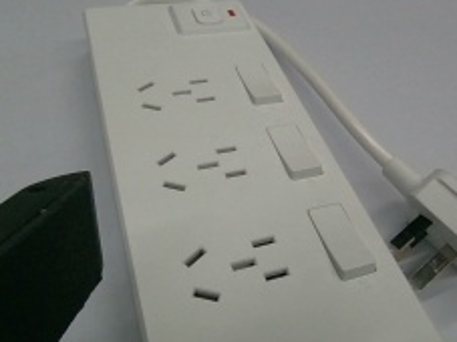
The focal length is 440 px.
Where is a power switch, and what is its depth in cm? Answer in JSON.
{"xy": [355, 264], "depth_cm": 14.4}
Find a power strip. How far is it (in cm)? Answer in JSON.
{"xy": [288, 332], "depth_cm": 12.9}
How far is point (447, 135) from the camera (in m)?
0.236
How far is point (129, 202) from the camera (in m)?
0.151
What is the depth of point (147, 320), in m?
0.126
